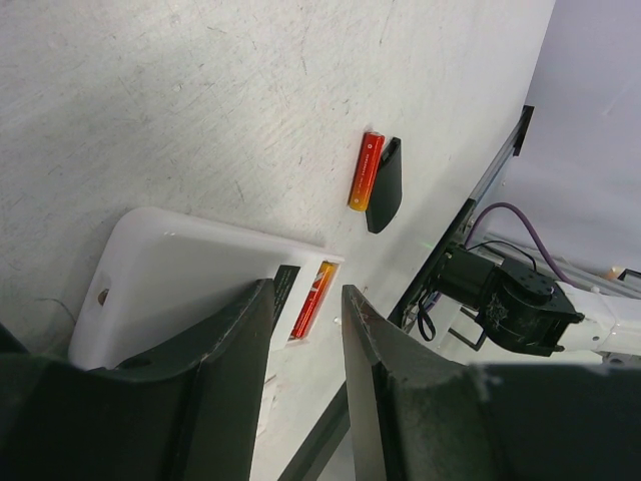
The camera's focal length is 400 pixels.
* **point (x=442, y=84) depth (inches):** 10.6
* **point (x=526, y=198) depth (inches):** 28.3
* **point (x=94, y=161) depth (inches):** 3.8
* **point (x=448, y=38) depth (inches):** 9.7
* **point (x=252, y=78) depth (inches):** 5.1
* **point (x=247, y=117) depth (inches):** 5.3
